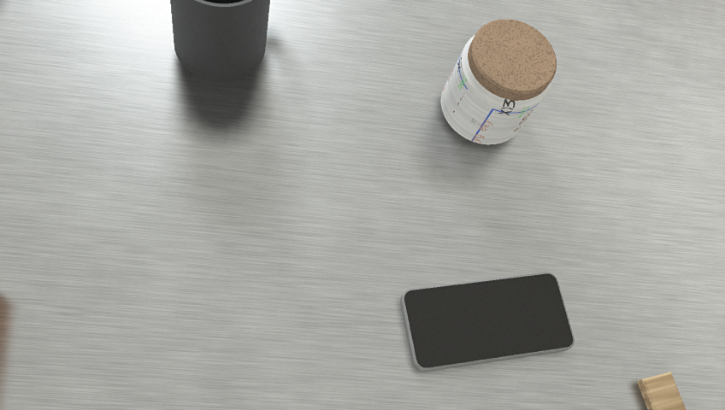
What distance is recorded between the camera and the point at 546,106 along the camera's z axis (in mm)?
749

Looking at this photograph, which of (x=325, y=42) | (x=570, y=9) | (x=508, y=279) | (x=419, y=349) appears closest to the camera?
(x=419, y=349)

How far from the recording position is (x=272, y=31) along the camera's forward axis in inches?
28.60

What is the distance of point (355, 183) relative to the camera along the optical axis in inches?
26.64

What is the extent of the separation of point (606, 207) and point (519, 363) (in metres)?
0.184

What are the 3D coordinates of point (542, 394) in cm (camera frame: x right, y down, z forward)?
(15.2, 16.0, 62.9)

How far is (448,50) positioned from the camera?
75.5 centimetres

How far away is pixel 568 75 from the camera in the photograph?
2.526 ft

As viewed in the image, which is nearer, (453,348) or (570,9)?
(453,348)

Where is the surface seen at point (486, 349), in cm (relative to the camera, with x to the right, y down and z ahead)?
(10.5, 12.2, 62.7)

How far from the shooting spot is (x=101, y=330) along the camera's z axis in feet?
1.921

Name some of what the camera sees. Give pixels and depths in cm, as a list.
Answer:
- jar (498, 81): 63.4 cm
- phone (486, 321): 63.7 cm

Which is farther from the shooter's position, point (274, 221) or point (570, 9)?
point (570, 9)

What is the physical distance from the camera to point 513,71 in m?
0.641

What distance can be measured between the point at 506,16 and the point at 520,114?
17.0 cm

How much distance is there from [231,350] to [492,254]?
246 mm

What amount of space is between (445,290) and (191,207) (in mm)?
231

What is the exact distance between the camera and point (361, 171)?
683 millimetres
